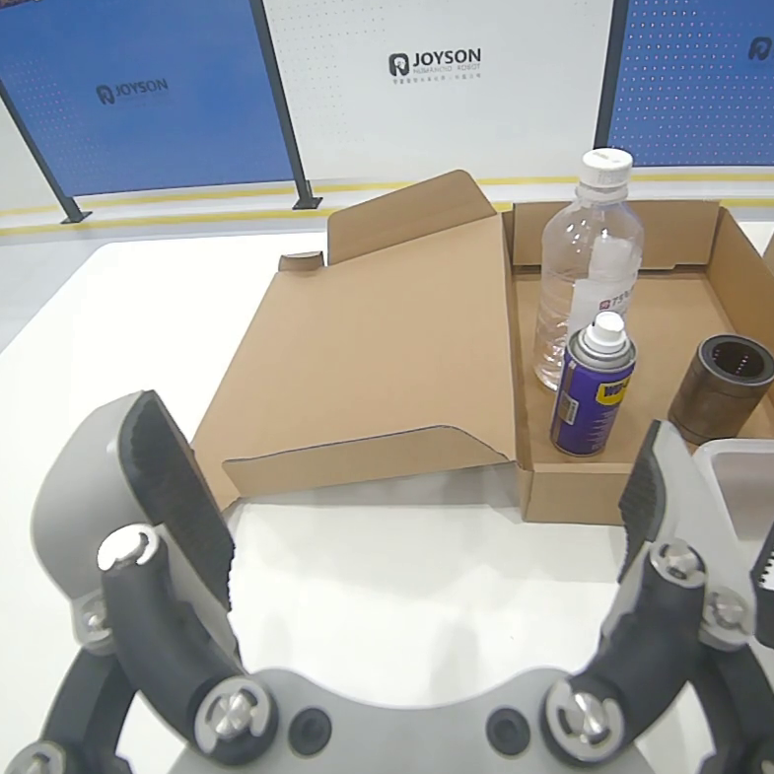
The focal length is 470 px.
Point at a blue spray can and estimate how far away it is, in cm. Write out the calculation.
Location: (599, 357)
Edges: (560, 377), (625, 389)
Apparent size = √((625 - 560)² + (389 - 377)²) = 66 px
Actual size ≈ 4.1 cm
Depth = focal length × actual size / apparent size = 470 × 4.1 / 66 = 29.2 cm
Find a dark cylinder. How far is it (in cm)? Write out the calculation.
Location: (731, 372)
Edges: (696, 443), (748, 339)
Apparent size = √((748 - 696)² + (443 - 339)²) = 116 px
Actual size ≈ 8.1 cm
Depth = focal length × actual size / apparent size = 470 × 8.1 / 116 = 32.8 cm
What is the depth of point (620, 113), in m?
2.08
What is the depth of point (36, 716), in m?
0.27
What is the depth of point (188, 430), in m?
0.42
